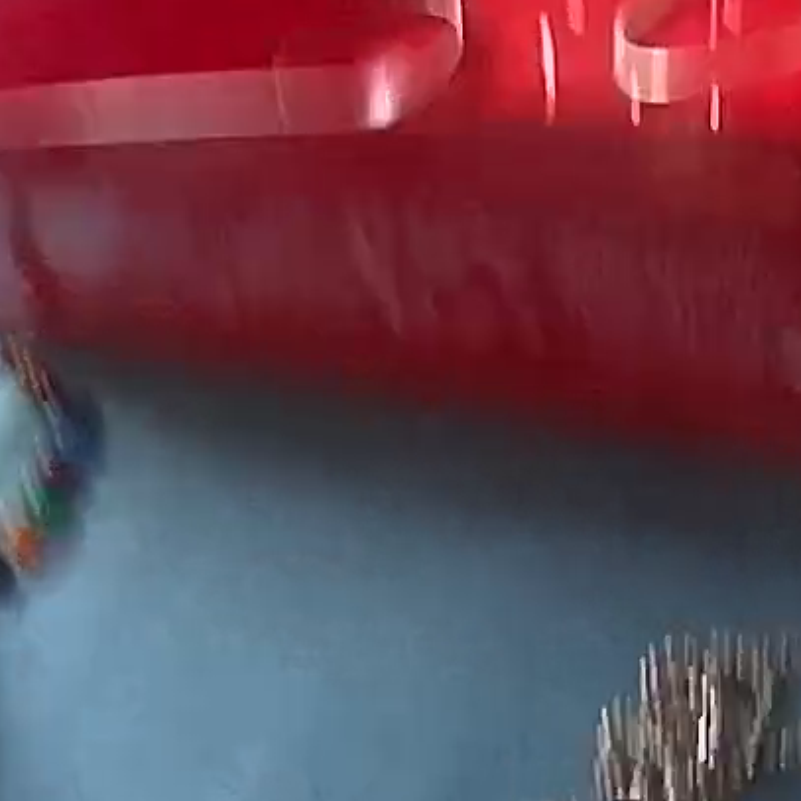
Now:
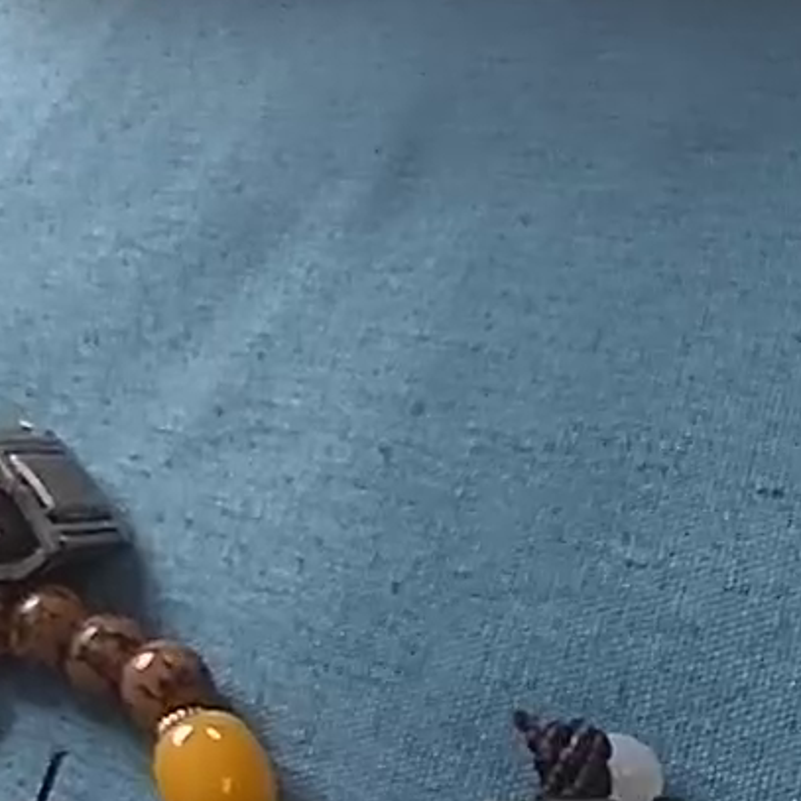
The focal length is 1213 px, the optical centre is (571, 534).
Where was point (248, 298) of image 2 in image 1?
out of view
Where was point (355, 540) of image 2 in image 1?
out of view
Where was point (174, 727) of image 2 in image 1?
out of view
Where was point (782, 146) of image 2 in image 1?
out of view
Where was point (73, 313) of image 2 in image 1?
out of view
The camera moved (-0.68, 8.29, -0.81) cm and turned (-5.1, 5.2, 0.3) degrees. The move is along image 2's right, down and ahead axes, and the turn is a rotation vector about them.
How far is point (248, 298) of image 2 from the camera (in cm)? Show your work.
In image 1: out of view, so can't triangulate
Depth ≈ 17.1 cm
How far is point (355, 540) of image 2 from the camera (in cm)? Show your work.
In image 1: out of view, so can't triangulate
Depth ≈ 15.0 cm
